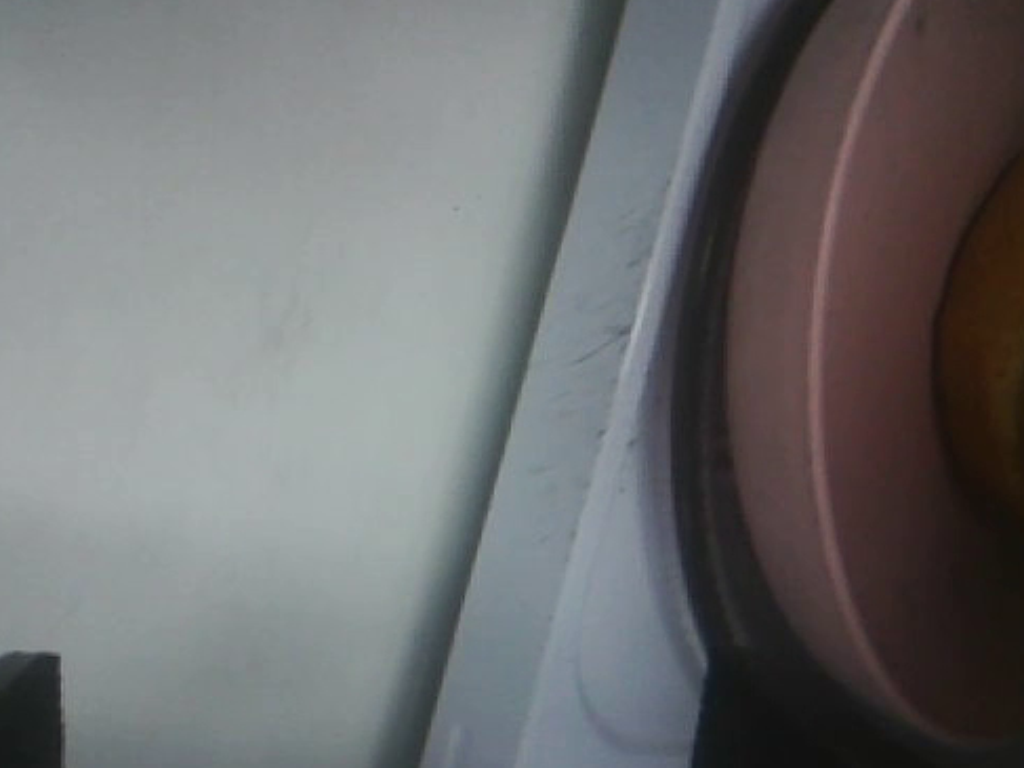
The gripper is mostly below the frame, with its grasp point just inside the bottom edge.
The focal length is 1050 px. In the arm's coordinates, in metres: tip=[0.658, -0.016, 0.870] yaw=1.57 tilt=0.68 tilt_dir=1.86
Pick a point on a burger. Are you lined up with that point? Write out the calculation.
Burger: at (1016, 348)
Spot straight below the gripper: (79, 559)
Gap right in the image ≈ 0.204 m
Gap up in the image ≈ 0.033 m
Image right, in the arm's axes = (cos(yaw), sin(yaw)) = (cos(1.57), sin(1.57)) = (0.001, 1.000)
Image up, in the arm's axes = (-sin(yaw), cos(yaw)) = (-1.000, 0.001)
Move = gap right · image right + gap up · image up = 0.204 · (0.001, 1.000) + 0.033 · (-1.000, 0.001) = (-0.033, 0.204) m
New position = tip + move = (0.658, -0.016) + (-0.033, 0.204) = (0.625, 0.188) m
Length of the move = √((-0.033)² + 0.204²) = 0.207 m
Lined up (within 0.02 m)? 0.207 ≥ 0.02, so no
